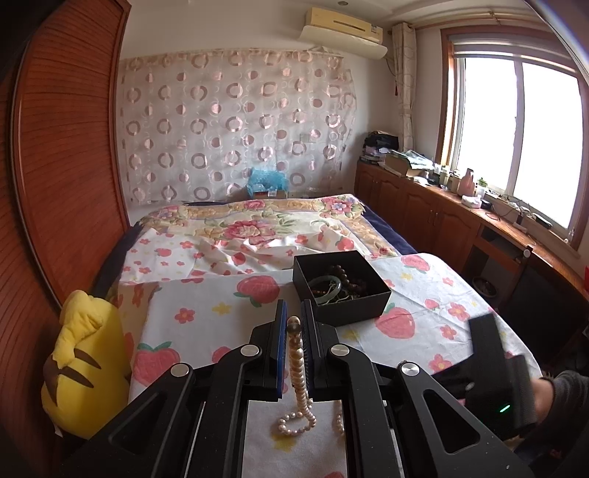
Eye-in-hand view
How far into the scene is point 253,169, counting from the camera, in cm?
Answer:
204.5
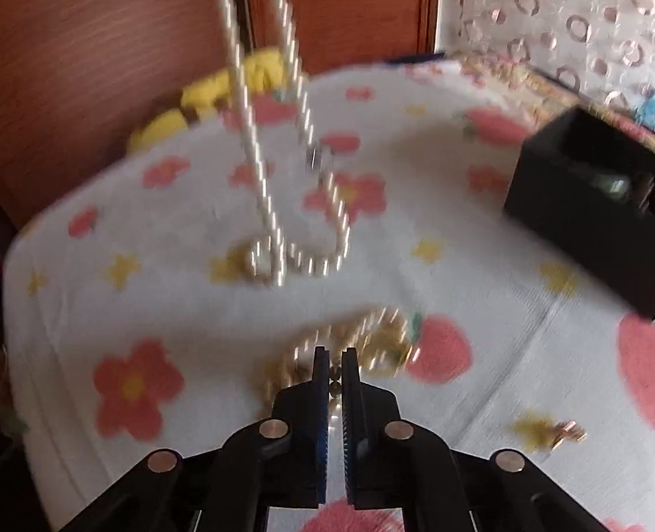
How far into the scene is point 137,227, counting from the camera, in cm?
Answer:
22.5
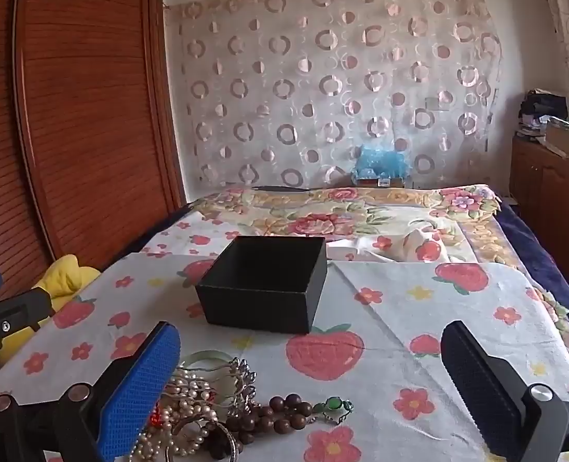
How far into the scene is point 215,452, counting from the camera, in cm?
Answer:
20.5
